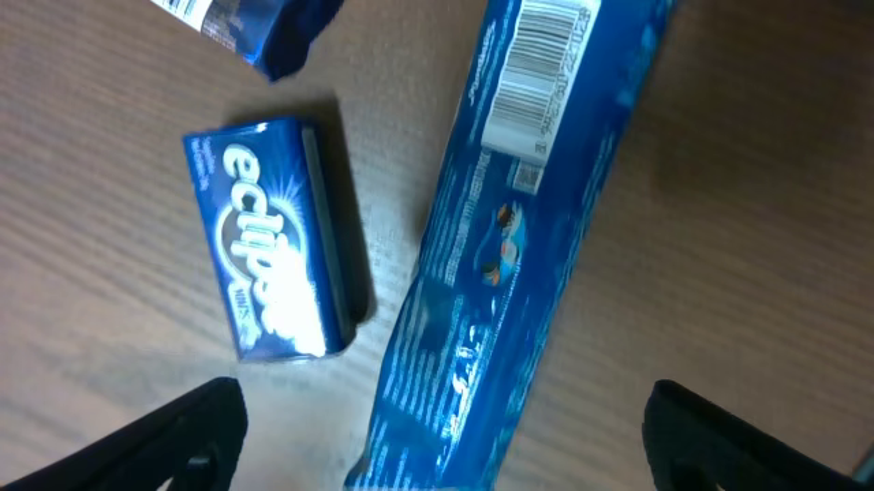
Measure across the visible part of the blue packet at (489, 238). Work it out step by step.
Physical size ≈ 3.9 cm
Edge pixels: (429, 221), (574, 264)
Apparent size = √((574 − 429)² + (264 − 221)²) = 151 px
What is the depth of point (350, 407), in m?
0.174
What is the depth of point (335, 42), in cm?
14.1
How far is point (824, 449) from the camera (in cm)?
15.4
